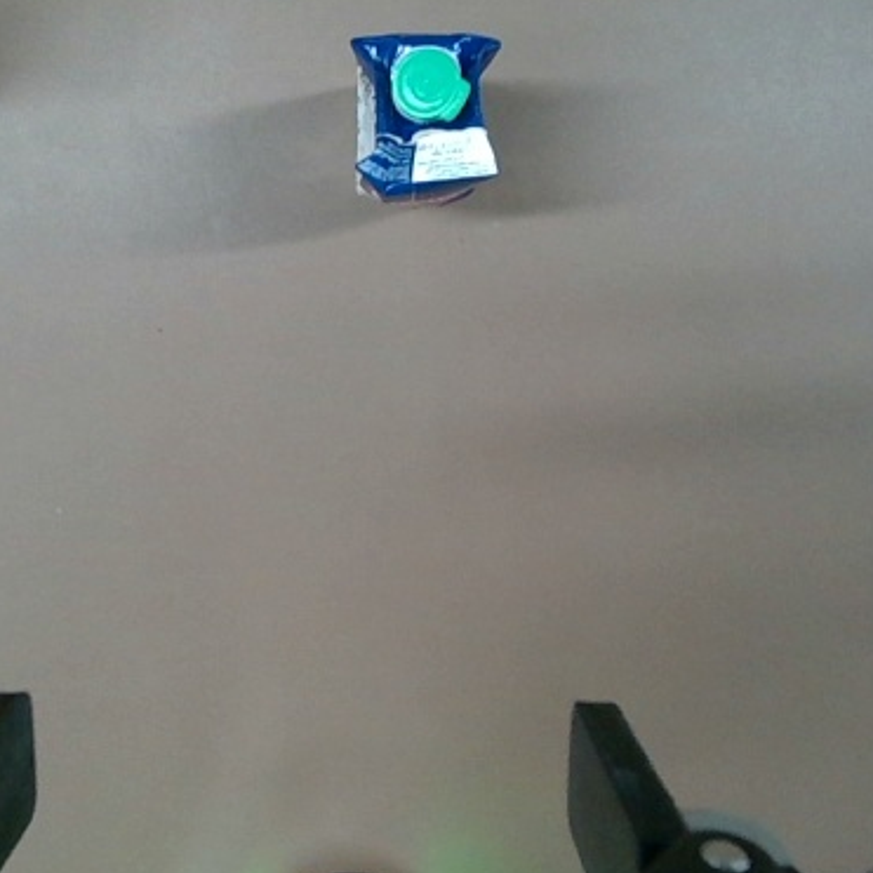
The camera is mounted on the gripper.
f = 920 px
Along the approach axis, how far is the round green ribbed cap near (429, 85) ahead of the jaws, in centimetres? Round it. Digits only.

26

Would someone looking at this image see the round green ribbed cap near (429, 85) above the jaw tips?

yes

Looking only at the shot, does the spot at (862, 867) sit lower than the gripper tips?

yes

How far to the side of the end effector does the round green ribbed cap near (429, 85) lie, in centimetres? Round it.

4 right

